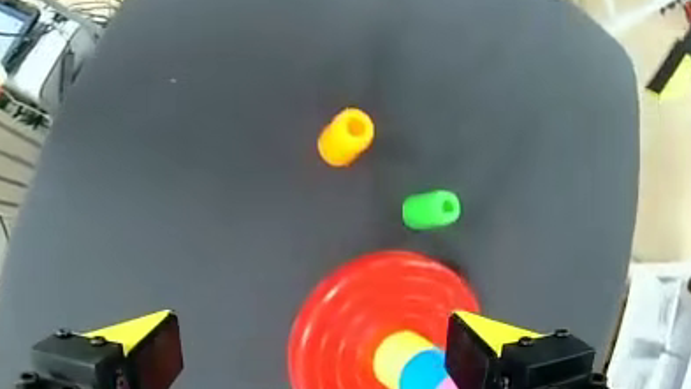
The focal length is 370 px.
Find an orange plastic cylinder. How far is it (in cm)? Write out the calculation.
Pixel: (341, 141)
Opposite edges: (331, 123), (361, 153)
Size in the image = sqrt((361 - 331)**2 + (153 - 123)**2) = 42 px
Actual size ~ 3.0 cm
Distance from the camera = focal length * actual size / size in the image = 370 * 3.0 / 42 = 26.4 cm
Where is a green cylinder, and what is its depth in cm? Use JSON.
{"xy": [436, 208], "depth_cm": 26.7}
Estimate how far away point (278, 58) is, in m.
0.309
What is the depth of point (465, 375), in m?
0.090
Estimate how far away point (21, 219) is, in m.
0.240
